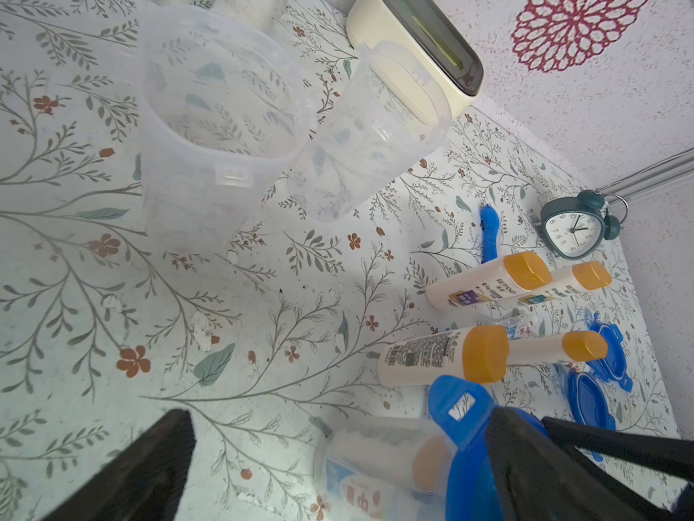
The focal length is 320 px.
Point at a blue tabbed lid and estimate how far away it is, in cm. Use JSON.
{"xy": [474, 505], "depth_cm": 12.8}
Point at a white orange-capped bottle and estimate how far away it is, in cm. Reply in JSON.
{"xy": [515, 274], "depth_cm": 28.8}
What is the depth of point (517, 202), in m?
0.522
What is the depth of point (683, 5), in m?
0.450
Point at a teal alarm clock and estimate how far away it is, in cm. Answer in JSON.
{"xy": [576, 224], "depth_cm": 50.7}
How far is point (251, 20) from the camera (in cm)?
30.6
